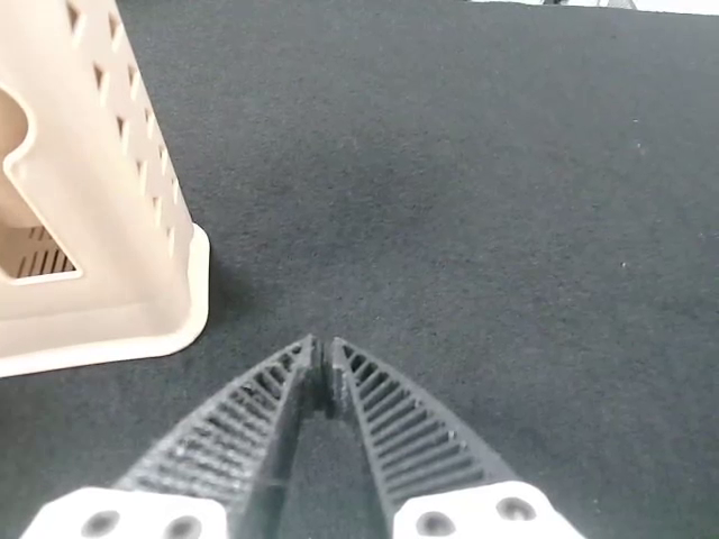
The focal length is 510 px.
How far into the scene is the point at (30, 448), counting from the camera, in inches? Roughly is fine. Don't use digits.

seven inches

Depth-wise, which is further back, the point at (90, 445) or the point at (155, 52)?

the point at (155, 52)

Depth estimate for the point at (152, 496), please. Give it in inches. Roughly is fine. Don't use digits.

three inches

